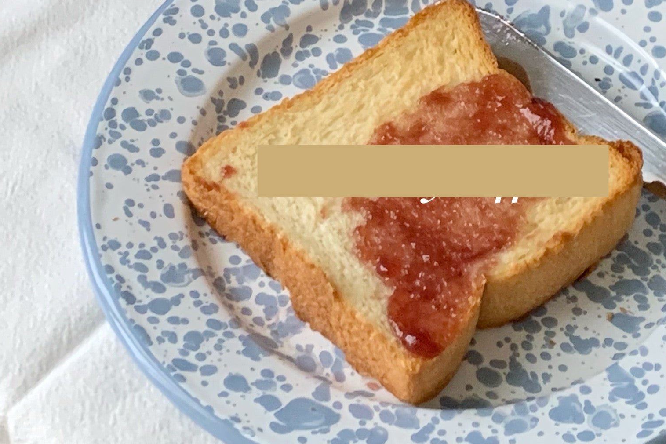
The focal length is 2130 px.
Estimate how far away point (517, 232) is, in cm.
56.7
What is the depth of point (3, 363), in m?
0.580
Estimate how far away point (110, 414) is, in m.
0.570
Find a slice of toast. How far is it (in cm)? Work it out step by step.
Location: (333, 222)
Opposite edges: (182, 166), (616, 242)
Span in pixels = sqrt((616 - 182)**2 + (242 - 166)**2) = 441 px
Physical span ~ 11.9 cm
Distance = focal length * physical span / span in pixels = 2130 * 11.9 / 441 = 57.5 cm
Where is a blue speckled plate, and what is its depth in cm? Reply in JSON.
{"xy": [526, 370], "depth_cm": 56.8}
